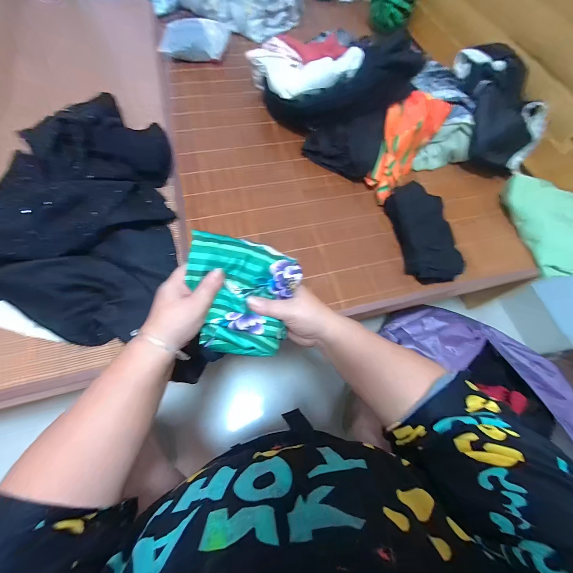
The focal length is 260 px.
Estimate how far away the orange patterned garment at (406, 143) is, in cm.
56.2
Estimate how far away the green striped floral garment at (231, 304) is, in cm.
32.8
